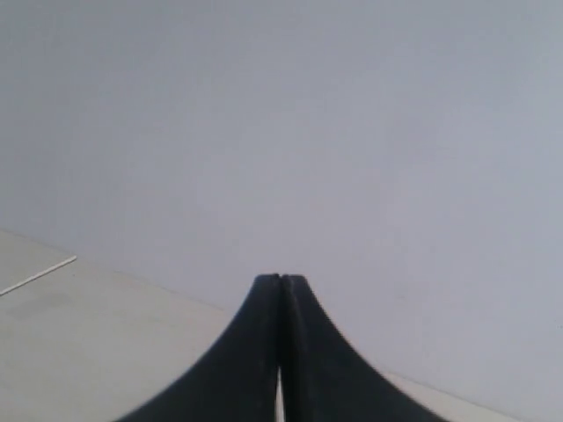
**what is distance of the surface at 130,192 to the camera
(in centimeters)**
About 68.1 centimeters

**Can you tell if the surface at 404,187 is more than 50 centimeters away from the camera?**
Yes

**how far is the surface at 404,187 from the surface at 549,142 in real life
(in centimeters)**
About 19.5 centimeters

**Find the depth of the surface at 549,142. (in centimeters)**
About 58.7 centimeters

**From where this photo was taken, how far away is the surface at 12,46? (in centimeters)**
About 65.5 centimeters

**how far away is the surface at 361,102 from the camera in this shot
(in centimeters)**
About 60.7 centimeters

